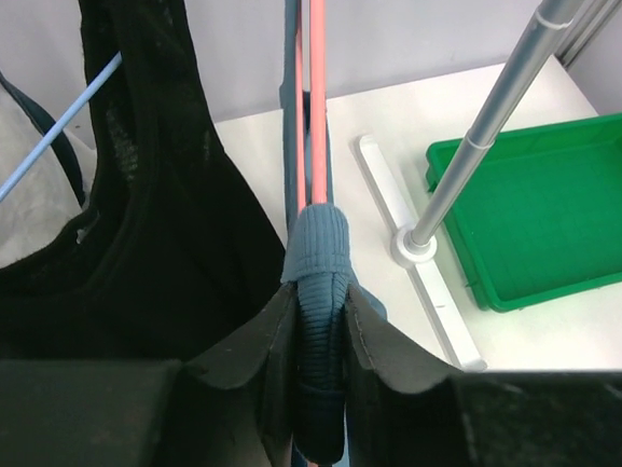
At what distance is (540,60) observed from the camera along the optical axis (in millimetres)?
265

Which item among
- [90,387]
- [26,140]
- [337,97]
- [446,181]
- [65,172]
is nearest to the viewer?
[90,387]

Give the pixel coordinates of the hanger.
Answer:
(317, 85)

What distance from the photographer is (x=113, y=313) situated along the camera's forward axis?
245 millimetres

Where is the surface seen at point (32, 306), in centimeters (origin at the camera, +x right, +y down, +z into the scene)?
(-13.0, 3.4, 19.7)

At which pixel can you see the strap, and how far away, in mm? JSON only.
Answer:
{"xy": [316, 247], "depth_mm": 133}

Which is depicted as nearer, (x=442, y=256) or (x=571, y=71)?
(x=442, y=256)

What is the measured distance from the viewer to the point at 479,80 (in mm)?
738

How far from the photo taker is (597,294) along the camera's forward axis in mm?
575

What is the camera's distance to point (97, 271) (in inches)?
9.25

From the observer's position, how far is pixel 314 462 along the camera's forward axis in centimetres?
11.5

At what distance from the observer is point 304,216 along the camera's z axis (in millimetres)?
140

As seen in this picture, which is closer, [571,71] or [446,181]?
[446,181]

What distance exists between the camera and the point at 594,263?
594mm

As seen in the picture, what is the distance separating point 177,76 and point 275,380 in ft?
0.735

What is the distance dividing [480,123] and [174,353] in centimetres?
29.3

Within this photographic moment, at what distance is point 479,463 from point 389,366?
0.154 ft

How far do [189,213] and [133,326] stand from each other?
0.086 metres

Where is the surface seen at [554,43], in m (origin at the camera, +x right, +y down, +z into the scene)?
(0.149, -0.116, 0.253)
